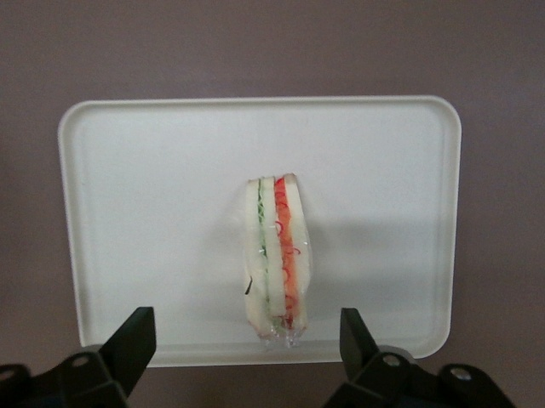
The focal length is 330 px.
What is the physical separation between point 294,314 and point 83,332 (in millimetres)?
224

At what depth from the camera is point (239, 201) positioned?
322 millimetres

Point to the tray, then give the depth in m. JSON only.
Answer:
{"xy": [153, 170], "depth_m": 0.316}

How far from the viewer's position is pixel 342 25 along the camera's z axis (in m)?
0.303

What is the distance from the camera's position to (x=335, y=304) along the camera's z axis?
338 mm

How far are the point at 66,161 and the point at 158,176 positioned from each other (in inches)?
3.45

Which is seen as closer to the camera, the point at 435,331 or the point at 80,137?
the point at 80,137

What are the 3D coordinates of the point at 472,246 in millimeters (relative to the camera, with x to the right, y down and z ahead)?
(200, 38, 333)

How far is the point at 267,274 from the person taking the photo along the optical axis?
0.270m

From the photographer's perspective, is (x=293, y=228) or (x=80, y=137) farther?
(x=80, y=137)

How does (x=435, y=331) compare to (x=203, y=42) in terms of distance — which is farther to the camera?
(x=435, y=331)

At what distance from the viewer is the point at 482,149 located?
0.321 meters

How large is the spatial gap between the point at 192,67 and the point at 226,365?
29.9cm

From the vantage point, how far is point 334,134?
1.035 ft

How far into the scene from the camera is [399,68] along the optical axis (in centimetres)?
30.9

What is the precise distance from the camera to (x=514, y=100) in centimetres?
31.6

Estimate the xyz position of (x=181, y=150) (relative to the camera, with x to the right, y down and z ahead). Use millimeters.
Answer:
(-89, -55, 314)

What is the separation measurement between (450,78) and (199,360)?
37.6 centimetres
